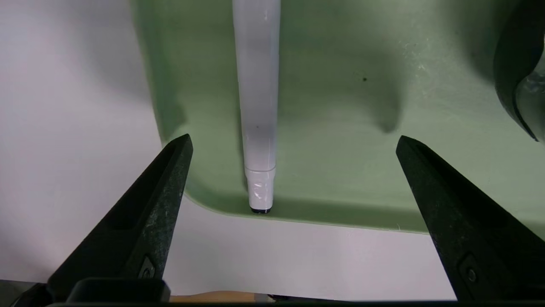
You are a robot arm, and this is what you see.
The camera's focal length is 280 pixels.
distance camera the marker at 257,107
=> 4.5 inches.
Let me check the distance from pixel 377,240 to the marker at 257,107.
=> 5.6 inches.
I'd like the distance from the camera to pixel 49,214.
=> 7.9 inches.
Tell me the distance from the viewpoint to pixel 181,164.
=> 4.2 inches.
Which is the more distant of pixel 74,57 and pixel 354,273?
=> Pixel 354,273.
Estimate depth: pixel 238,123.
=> 5.3 inches.
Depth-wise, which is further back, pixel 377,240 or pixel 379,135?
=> Pixel 377,240.
